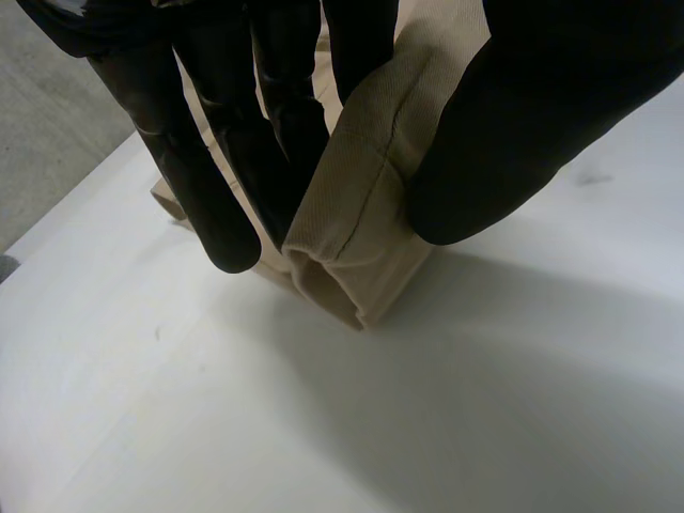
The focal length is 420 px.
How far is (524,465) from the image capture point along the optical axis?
172 mm

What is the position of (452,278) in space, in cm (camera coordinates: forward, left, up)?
(24.4, -6.4, -1.1)

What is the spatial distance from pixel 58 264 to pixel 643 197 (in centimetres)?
49.1

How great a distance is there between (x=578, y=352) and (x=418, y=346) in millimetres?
76

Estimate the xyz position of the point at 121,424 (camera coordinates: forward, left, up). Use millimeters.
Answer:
(260, 139, -103)

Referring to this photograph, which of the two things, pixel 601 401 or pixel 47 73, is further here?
pixel 47 73

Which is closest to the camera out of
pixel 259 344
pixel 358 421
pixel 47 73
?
pixel 358 421

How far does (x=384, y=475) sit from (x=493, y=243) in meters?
0.141

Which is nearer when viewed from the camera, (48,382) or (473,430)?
(473,430)

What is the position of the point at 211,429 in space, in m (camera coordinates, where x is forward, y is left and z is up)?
(0.236, 0.075, -0.096)

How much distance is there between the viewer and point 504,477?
0.565ft

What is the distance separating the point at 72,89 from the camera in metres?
0.594

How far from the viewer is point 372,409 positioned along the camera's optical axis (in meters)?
0.211

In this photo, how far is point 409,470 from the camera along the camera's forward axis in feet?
0.614

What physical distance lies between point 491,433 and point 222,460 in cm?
13.7

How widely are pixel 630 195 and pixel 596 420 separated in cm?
13.3

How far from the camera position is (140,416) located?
25.9 centimetres

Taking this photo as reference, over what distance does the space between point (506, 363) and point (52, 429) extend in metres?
0.290

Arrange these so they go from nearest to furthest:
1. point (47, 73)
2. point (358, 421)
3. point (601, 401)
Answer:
point (601, 401) < point (358, 421) < point (47, 73)

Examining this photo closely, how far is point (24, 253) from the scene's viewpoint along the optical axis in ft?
1.632

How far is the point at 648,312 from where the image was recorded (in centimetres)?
19.1

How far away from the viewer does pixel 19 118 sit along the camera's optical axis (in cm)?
56.0

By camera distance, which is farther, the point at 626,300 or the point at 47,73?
the point at 47,73
